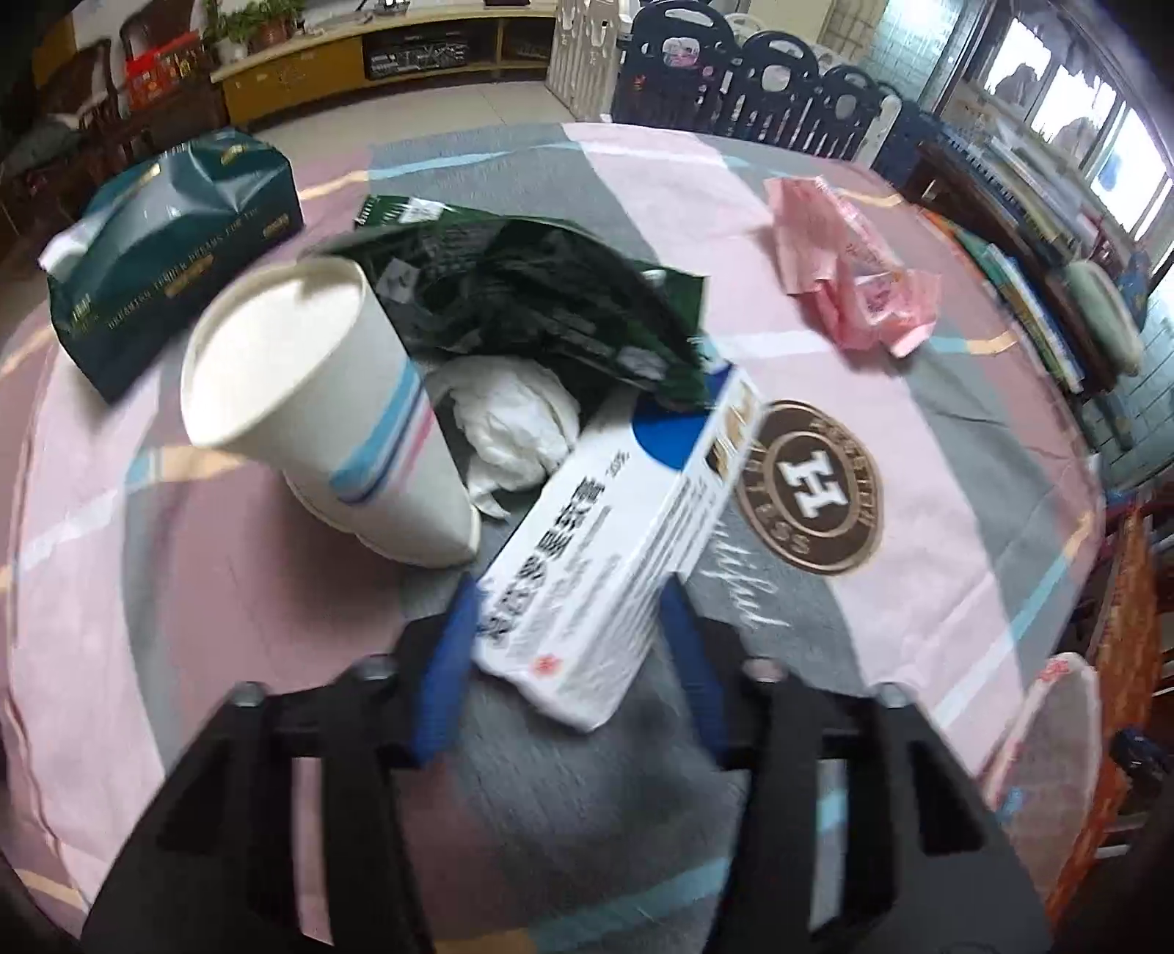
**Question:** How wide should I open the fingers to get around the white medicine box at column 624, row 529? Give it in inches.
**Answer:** 2.1

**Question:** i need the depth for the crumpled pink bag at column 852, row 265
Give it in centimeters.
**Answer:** 19.3

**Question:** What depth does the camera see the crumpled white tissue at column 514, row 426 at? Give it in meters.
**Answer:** 0.134

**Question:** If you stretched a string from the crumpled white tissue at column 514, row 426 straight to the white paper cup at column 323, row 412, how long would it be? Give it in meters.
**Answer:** 0.066

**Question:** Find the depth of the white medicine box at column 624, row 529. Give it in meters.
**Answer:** 0.129

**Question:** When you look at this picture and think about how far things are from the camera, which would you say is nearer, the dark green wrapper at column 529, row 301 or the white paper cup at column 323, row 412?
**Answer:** white paper cup

